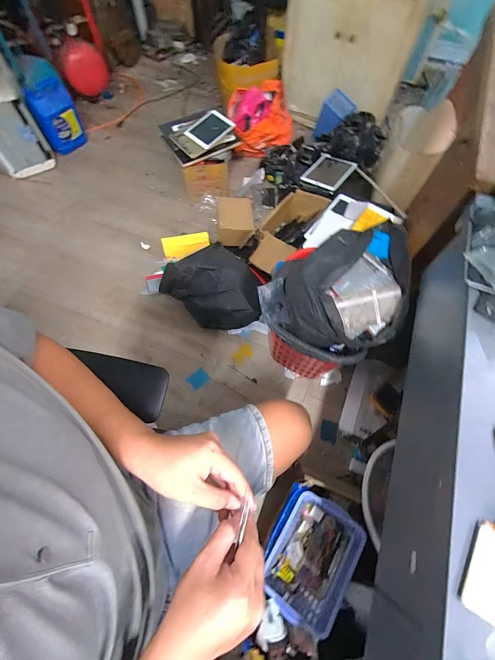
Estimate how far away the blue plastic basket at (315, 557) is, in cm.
69.0
